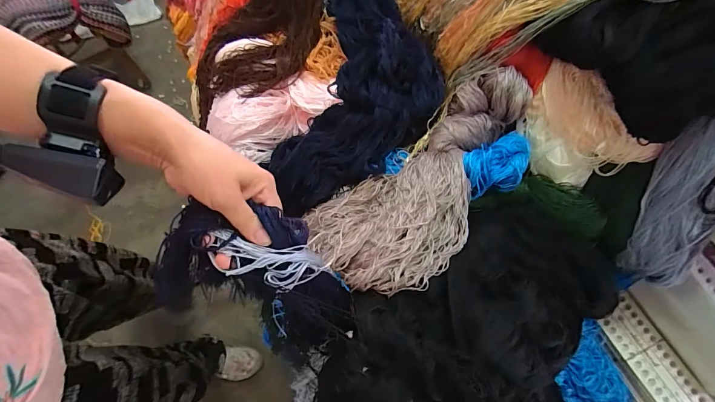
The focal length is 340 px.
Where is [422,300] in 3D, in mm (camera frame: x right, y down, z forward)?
(72, 110, 373)

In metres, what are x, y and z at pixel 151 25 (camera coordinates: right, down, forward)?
(-0.973, -0.830, 1.597)

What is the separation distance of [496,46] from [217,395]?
112.7 centimetres

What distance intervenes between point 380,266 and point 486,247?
0.417 feet

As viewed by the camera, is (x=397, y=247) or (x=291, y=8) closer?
(x=397, y=247)

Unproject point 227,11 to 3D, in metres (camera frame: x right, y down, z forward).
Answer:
(-0.226, -0.331, 0.590)

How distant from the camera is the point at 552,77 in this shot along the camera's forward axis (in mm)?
377

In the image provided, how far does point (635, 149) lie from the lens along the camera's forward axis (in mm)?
340

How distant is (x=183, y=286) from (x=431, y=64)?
1.054 meters

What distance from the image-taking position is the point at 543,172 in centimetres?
40.7

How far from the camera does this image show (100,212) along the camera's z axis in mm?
1207

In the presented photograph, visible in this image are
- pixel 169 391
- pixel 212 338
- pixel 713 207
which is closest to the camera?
pixel 713 207

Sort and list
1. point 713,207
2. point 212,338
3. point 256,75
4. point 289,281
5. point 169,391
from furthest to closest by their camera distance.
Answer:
point 212,338 → point 169,391 → point 256,75 → point 713,207 → point 289,281

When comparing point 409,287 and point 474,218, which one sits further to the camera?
point 474,218

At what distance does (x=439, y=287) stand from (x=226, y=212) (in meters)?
0.238

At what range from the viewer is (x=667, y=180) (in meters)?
0.333

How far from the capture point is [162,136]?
0.250 metres

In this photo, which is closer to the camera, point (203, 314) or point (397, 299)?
point (397, 299)

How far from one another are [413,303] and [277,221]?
18.1cm

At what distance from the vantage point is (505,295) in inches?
13.69

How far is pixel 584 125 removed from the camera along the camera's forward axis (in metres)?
0.354

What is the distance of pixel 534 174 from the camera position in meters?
0.414

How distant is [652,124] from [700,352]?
360 mm
